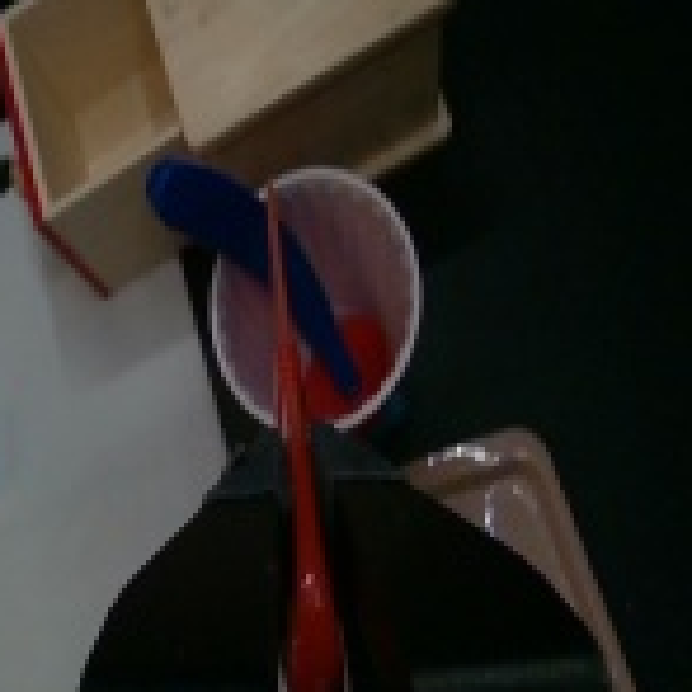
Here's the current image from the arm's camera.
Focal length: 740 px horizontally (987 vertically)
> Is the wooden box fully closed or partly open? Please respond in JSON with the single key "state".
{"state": "partly open"}
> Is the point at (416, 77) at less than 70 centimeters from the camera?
yes
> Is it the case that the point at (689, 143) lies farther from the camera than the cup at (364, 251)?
yes
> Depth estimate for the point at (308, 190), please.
Roughly 36.7 centimeters.
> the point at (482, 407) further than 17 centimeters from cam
yes
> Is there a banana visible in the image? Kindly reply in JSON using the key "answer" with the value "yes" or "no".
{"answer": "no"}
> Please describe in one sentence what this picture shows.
A black gripper holds a slender red object above a pale cup containing a blue item and something red, with a wooden box, a white surface and a pinkish-brown tray-like object nearby on a dark surface.
